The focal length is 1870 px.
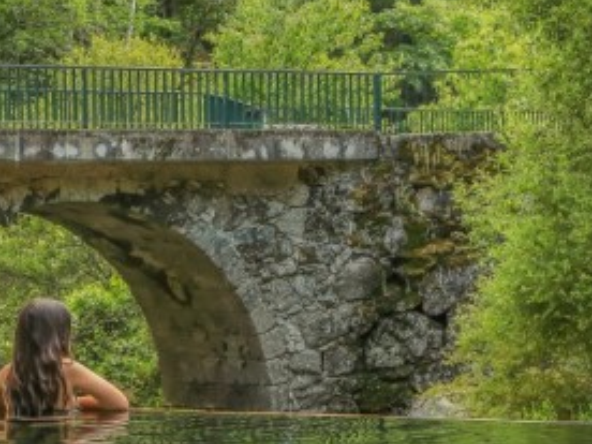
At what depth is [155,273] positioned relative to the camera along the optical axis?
2626cm

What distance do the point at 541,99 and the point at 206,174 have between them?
6.73 m

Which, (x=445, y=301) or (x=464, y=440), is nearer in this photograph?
(x=464, y=440)

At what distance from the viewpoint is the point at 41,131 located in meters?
21.4

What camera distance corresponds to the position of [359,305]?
996 inches

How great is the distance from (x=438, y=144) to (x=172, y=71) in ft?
14.3

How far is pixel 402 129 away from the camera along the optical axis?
26.3 metres

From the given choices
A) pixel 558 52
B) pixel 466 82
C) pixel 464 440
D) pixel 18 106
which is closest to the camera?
pixel 464 440

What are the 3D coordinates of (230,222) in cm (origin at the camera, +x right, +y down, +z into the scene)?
(-85, 0, 2429)

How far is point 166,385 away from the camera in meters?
28.8

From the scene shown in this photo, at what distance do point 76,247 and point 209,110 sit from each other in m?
11.1

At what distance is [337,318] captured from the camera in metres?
25.3

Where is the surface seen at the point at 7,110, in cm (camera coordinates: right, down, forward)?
(-343, -133, 2222)

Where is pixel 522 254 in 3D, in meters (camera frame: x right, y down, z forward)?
(2.21, 0.32, 18.54)

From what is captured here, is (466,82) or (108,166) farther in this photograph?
(466,82)

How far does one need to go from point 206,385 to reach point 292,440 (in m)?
18.0

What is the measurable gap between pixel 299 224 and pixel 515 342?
6.06 m

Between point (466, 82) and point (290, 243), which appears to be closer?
point (290, 243)

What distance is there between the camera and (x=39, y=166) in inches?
859

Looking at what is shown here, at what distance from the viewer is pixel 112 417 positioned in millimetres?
9826

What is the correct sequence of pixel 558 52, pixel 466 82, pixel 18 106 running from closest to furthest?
1. pixel 558 52
2. pixel 18 106
3. pixel 466 82

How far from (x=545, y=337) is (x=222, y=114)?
7.16m

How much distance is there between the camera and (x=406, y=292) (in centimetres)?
2539
